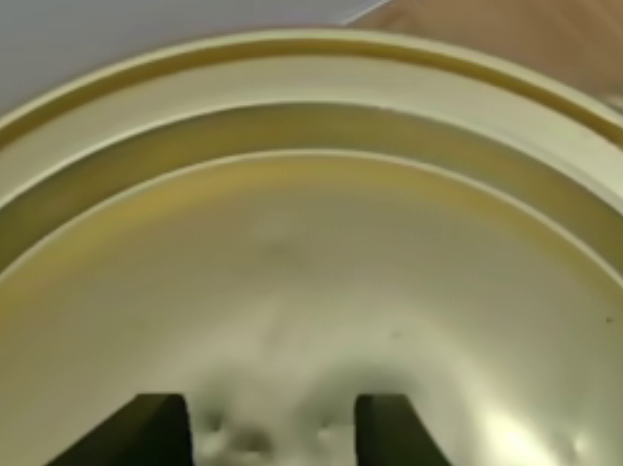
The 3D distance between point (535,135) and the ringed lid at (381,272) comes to 0.034 m.
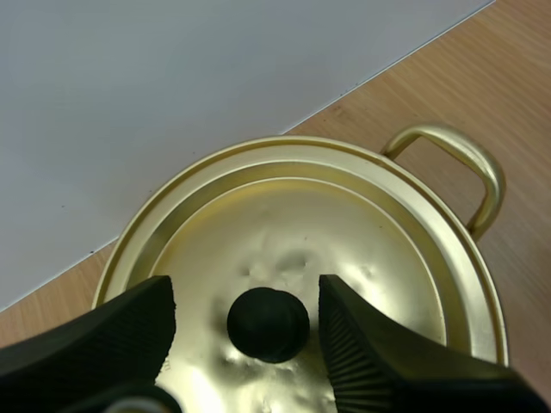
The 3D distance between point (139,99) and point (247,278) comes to 0.104 m.
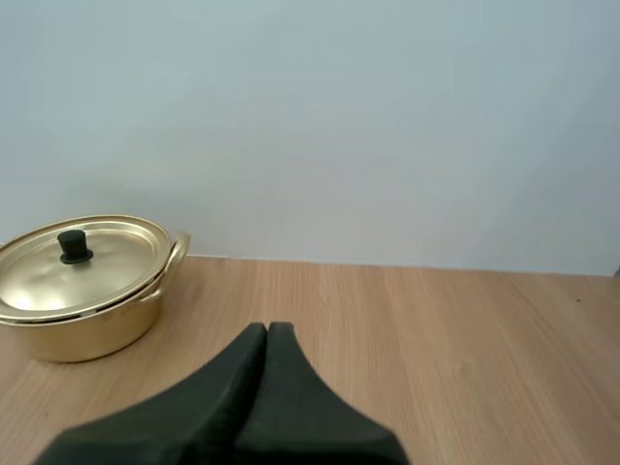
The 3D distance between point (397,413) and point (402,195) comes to 0.244 m.
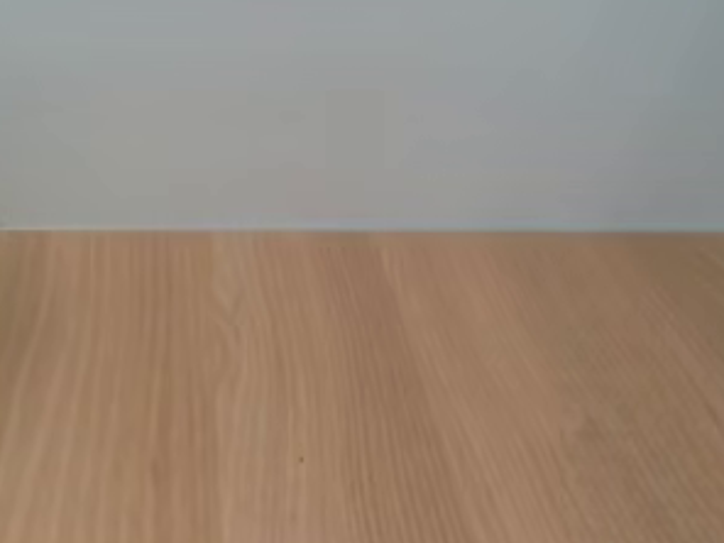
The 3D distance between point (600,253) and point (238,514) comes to 0.269 m.
